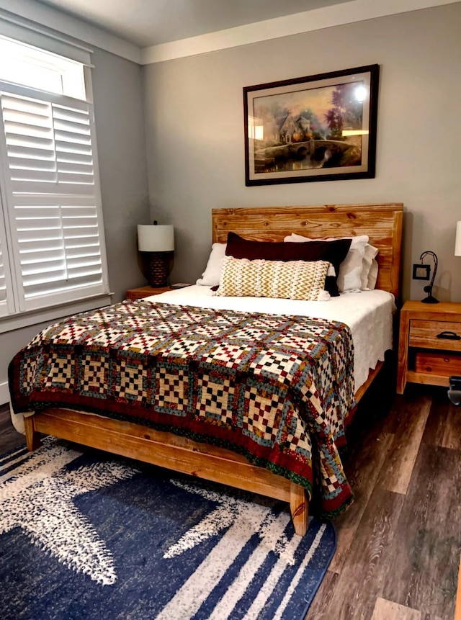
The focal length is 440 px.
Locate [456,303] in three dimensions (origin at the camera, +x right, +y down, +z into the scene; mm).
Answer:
(1618, -46, 3148)

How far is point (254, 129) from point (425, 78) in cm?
133

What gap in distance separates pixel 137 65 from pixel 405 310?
3.24 metres

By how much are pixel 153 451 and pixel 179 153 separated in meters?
2.99

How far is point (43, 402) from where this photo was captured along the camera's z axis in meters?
2.21

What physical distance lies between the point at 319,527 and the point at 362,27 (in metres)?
3.31

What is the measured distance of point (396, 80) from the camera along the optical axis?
3.15m

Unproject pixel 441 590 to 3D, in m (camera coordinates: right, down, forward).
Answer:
(0.70, 0.93, 1.46)

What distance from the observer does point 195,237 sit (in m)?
4.19

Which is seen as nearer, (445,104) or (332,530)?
(332,530)

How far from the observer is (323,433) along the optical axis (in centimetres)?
166

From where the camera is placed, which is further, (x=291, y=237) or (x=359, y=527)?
(x=291, y=237)

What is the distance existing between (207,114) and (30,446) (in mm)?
3049

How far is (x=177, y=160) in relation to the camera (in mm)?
4145

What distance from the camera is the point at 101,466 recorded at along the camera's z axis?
2.24 meters

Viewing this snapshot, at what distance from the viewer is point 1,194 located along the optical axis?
2893 millimetres

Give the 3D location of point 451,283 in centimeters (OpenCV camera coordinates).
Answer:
(162, -19, 321)

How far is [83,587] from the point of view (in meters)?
1.50

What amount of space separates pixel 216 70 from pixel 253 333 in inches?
109

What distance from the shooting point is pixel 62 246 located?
11.0 feet

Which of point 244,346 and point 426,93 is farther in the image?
point 426,93
